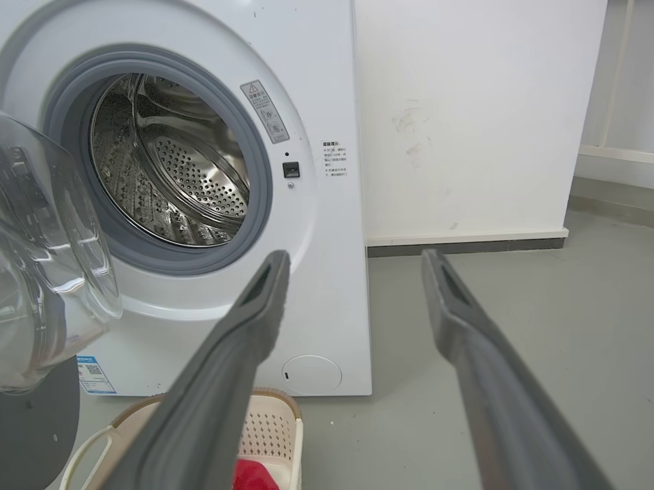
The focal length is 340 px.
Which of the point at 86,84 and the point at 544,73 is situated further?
the point at 544,73

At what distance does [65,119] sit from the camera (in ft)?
1.591

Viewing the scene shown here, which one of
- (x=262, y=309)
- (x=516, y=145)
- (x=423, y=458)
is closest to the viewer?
(x=262, y=309)

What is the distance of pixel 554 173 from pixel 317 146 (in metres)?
0.919

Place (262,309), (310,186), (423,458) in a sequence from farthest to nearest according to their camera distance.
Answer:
1. (423,458)
2. (310,186)
3. (262,309)

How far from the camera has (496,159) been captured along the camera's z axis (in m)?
0.992

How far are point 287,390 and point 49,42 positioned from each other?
2.157 feet

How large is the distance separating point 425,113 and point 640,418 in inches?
33.74

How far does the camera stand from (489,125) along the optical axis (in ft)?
3.119

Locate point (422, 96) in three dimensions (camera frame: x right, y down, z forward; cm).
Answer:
(27.0, -42.2, 93.2)

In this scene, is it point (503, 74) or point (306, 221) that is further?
point (503, 74)

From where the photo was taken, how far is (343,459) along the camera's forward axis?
588 millimetres

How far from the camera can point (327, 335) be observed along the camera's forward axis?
59.1 cm

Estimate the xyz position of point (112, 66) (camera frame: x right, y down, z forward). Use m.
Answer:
(-0.276, -0.230, 0.438)

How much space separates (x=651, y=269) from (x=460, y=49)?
0.878 meters

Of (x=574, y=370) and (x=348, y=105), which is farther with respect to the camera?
(x=574, y=370)

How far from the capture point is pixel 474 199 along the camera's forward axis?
1.054 m

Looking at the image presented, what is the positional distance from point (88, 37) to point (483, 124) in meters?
0.928

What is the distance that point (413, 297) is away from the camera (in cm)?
96.2

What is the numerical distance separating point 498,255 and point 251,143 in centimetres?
95.7

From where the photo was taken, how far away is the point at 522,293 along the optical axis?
92.0 cm

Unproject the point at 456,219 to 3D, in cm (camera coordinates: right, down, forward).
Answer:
(42.5, -8.6, 108.6)

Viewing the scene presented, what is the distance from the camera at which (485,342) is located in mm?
74
